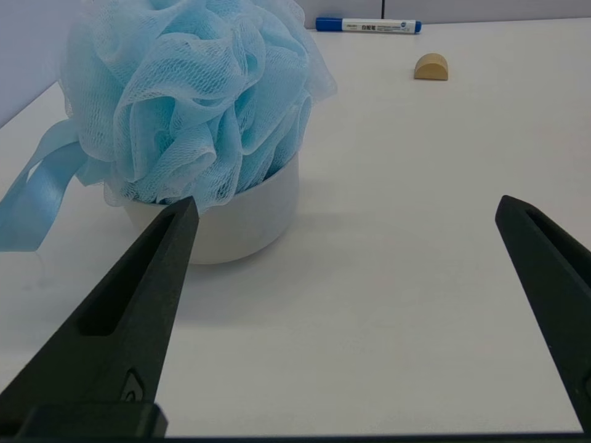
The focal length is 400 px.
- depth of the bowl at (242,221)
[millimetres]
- 229mm
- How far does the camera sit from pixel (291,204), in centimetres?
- 26.3cm
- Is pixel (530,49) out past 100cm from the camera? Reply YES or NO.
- NO
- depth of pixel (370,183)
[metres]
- 0.311m
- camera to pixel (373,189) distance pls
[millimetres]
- 306mm
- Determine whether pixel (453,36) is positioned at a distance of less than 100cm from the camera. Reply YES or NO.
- YES
